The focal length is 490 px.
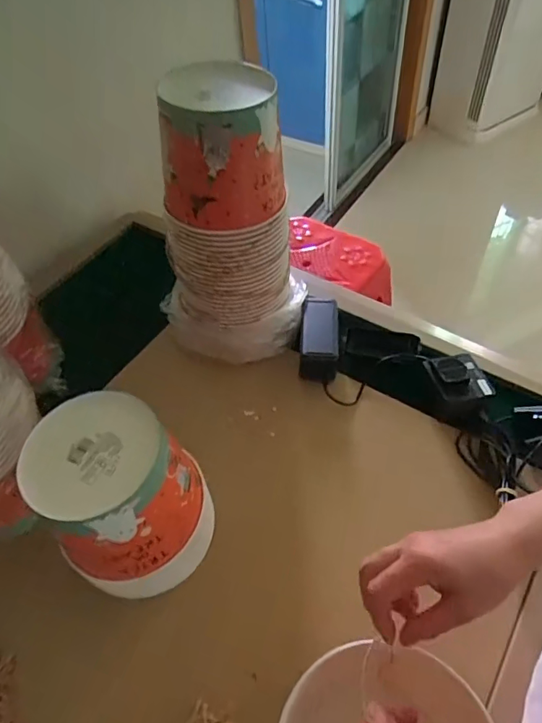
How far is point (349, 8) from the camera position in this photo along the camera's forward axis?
1.925 metres

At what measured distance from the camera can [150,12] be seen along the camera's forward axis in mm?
1107

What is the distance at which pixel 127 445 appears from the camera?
465 millimetres

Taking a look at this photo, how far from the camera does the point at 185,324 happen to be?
735 mm

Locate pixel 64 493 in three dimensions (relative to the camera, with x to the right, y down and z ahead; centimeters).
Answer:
(-18.1, 11.5, 43.3)

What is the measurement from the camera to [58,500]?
1.398 feet

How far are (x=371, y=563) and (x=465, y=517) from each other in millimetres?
265

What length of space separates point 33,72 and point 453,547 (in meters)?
1.436

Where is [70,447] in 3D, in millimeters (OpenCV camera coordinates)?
(-188, 81, 462)

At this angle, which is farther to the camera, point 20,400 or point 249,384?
point 249,384

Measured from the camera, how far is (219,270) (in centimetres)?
63.5

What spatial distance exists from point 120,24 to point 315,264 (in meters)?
0.686

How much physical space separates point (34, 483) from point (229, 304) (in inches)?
13.30

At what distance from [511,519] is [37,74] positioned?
4.698 ft

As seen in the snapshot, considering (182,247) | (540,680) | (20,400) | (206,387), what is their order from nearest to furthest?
(540,680), (20,400), (182,247), (206,387)

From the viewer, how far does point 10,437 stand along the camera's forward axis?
0.496m

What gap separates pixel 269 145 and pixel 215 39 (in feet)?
3.249

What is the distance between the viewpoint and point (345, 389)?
0.696 m

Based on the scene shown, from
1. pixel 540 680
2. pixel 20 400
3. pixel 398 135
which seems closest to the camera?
pixel 540 680

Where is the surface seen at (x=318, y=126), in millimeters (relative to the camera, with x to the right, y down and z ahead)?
(234, -1148, 2417)

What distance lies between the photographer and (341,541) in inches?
24.36

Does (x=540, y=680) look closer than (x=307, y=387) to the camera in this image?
Yes

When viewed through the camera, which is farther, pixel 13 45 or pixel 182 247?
pixel 13 45
